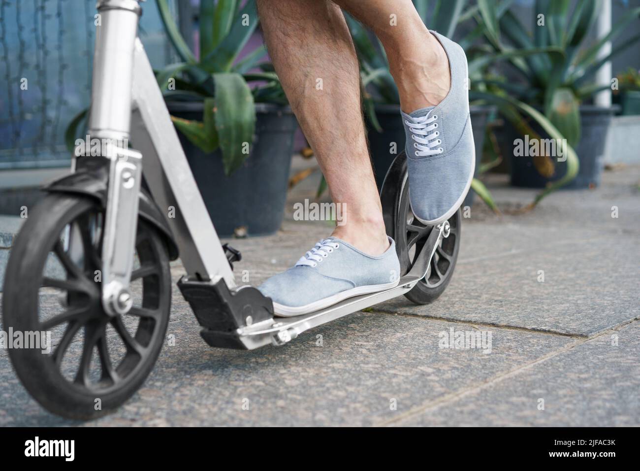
lens-to-scooter deck distance (feet): 5.1
straight-line distance the scooter front fork at (119,228) to the white shoelace at (318,252) (feet): 1.2
approx. length of the blue sneaker at (442,147) (feet): 0.9
farther of the white shoelace at (318,252) and the scooter front fork: white shoelace
d(the black plant pot at (251,179), the blue sneaker at (442,147)) (feet): 3.3
farther of the blue sneaker at (442,147) and the black plant pot at (251,179): black plant pot
